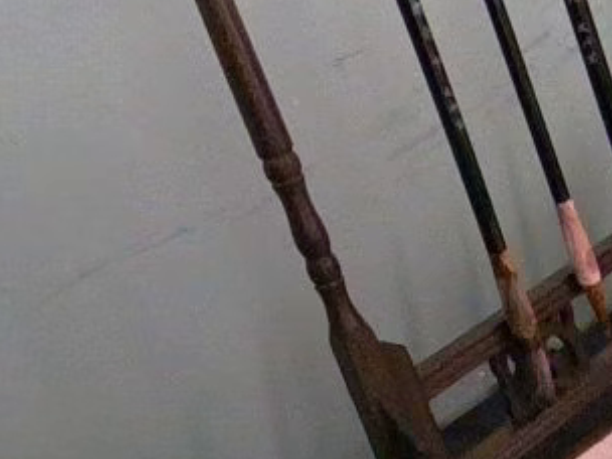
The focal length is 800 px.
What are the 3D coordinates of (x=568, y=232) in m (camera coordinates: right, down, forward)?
(0.098, 0.001, 0.305)

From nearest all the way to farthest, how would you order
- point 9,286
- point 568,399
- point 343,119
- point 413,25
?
point 413,25 < point 568,399 < point 9,286 < point 343,119

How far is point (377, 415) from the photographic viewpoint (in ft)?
0.79

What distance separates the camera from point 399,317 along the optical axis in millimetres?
436

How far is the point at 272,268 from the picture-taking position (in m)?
0.38

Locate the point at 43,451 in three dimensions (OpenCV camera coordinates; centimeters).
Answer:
(-11.9, 10.0, 35.2)

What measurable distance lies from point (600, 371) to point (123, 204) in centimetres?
20.7

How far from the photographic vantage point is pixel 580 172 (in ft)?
1.54

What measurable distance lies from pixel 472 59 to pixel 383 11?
59 millimetres

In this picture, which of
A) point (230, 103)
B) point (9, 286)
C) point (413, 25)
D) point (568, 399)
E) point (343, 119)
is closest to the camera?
point (413, 25)

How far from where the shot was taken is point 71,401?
354 millimetres

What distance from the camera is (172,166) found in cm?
35.9

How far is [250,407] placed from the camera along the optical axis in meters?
0.39

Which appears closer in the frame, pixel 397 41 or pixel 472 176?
pixel 472 176

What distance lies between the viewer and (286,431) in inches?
15.69

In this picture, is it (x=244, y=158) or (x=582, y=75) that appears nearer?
(x=244, y=158)

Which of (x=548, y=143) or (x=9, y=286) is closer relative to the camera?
(x=548, y=143)

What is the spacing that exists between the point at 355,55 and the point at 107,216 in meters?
0.15

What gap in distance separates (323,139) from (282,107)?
0.03 meters

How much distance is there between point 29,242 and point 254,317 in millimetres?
112

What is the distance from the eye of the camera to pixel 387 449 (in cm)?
25.0

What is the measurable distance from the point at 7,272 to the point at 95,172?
0.06 metres

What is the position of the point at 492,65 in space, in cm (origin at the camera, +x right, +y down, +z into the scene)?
(10.0, -8.9, 43.5)
